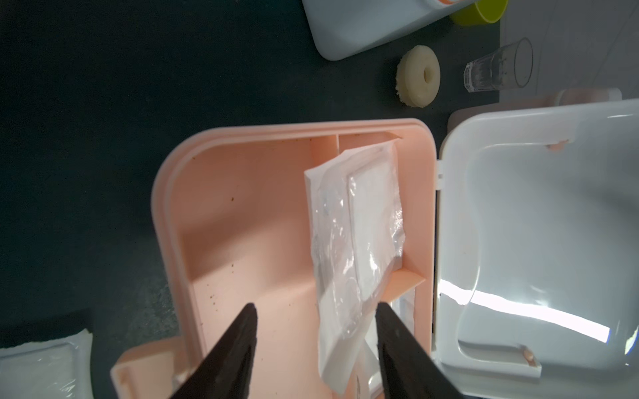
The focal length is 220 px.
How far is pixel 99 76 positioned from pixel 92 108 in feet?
0.069

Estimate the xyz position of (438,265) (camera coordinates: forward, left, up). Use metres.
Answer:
(0.181, -0.099, -0.054)

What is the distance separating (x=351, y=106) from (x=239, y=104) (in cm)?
12.9

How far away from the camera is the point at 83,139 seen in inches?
6.01

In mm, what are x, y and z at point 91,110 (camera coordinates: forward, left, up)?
(153, 154, 53)

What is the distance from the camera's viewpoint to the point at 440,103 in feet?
1.145

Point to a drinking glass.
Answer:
(498, 67)

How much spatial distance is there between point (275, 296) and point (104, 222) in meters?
0.141

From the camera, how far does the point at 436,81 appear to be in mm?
293

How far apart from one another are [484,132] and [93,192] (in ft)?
0.921

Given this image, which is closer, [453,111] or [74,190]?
[74,190]

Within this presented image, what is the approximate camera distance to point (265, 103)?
0.695ft

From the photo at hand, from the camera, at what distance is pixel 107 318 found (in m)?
0.172

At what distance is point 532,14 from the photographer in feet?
1.334

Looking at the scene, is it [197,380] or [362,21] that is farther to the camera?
[362,21]

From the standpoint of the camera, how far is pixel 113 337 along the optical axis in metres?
0.175

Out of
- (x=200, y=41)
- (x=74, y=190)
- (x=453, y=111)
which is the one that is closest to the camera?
(x=74, y=190)

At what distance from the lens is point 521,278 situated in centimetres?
18.4
